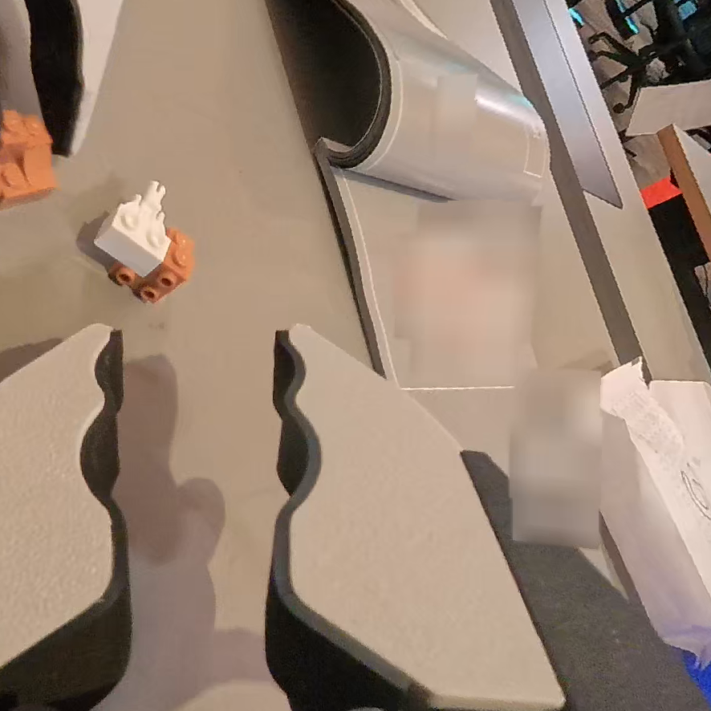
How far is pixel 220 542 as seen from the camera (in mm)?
162

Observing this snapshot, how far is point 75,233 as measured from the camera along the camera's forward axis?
159mm

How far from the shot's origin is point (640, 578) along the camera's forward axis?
13.06 inches

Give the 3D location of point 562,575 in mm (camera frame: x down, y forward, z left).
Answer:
(26, 83, -22)

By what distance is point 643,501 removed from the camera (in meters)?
0.33

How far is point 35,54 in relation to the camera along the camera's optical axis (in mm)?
142

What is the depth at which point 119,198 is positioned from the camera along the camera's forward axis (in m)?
0.17

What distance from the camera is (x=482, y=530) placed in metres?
0.09

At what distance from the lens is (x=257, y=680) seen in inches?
6.18

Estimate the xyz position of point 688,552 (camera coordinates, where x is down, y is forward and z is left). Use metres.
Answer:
(0.087, 0.320, -0.135)

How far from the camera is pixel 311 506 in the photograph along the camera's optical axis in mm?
84
